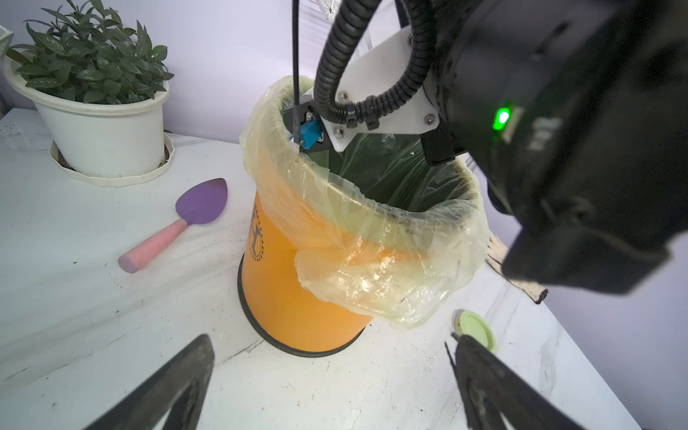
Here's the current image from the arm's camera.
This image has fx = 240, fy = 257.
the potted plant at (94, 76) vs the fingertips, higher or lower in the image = higher
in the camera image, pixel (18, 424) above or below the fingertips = below
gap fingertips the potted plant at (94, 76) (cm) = 42.0
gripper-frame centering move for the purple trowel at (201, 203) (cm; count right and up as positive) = [-24.1, -9.2]
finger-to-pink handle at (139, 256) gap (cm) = 33.5
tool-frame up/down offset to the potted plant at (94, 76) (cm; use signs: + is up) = 9.3
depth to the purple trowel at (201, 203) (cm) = 42.6
